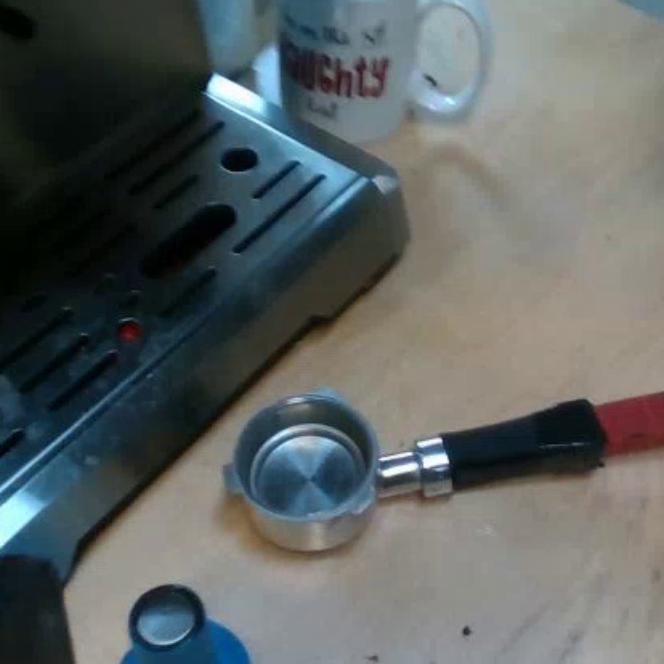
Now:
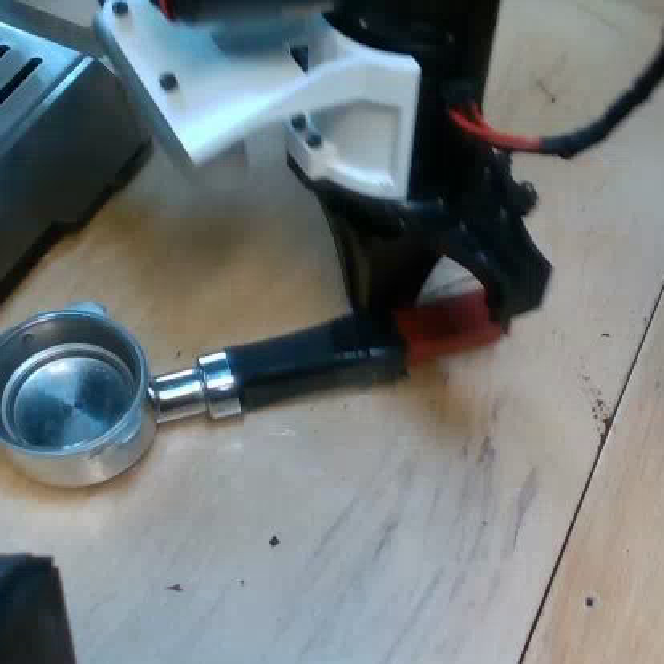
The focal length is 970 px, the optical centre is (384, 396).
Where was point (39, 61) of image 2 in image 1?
[322, 177]
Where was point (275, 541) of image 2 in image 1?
[467, 631]
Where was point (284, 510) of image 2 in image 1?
[479, 603]
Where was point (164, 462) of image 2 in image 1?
[377, 541]
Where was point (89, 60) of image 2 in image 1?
[363, 180]
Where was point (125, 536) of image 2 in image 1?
[337, 602]
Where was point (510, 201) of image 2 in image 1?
moved
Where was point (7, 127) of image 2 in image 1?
[289, 233]
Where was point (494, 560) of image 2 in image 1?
out of view
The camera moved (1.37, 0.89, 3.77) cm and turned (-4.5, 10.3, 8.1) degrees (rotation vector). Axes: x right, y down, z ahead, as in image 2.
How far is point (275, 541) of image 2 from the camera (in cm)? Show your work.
In image 1: (467, 631)
Lens distortion: small
Without the rotation = (467, 631) rotated by (4.5, -10.3, -8.1) degrees = (319, 550)
Disparity in x = 319 - 275 = 44 px
Pixels from centre = 319 - 384 = -65 px
Depth = (focal length · move right - pixels from centre · move ahead) / disparity = (970 · 1.37 - (-65) · 3.77) / 44 = (1328.9 - (-245.05)) / 44 = 1573.95 / 44 = 35.8 cm
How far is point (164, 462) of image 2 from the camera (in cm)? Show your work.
In image 1: (377, 541)
Lens distortion: small
Without the rotation = (377, 541) rotated by (4.5, -10.3, -8.1) degrees = (217, 478)
Disparity in x = 217 - 164 = 53 px
Pixels from centre = 217 - 384 = -167 px
Depth = (focal length · move right - pixels from centre · move ahead) / disparity = (970 · 1.37 - (-167) · 3.77) / 53 = (1328.9 - (-629.59)) / 53 = 1958.49 / 53 = 37.0 cm
